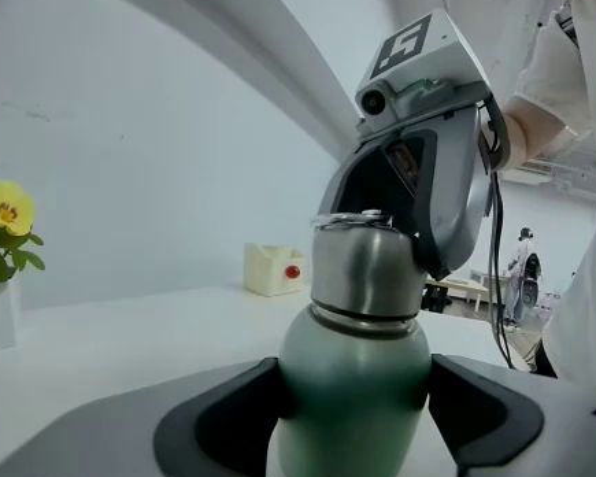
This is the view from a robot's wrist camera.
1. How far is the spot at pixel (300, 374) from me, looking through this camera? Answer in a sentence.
The range from the camera to the spot at pixel (300, 374) is 81 millimetres.
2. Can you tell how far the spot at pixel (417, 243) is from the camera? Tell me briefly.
The spot at pixel (417, 243) sits 66 millimetres from the camera.
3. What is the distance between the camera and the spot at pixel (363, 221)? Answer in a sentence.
From the lens, the spot at pixel (363, 221) is about 86 millimetres away.
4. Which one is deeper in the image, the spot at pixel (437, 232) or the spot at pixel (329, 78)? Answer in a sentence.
Of the two, the spot at pixel (329, 78) and the spot at pixel (437, 232), the farther is the spot at pixel (329, 78).
